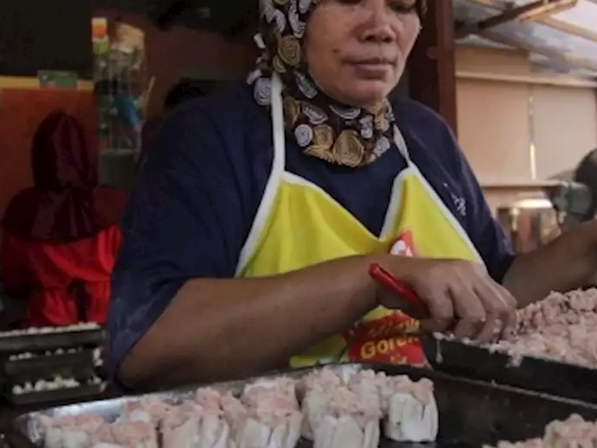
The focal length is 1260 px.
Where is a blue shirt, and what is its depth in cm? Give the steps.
Location: (231, 187)
Endpoints: (125, 230), (462, 158)
Apparent span = sqrt((462 - 125)**2 + (230 - 158)**2) = 345 px
True span ~ 41.6 cm
Depth = focal length * true span / apparent span = 1260 * 41.6 / 345 = 151.9 cm
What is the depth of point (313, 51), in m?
1.607
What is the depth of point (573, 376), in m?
1.204
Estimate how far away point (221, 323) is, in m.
1.356
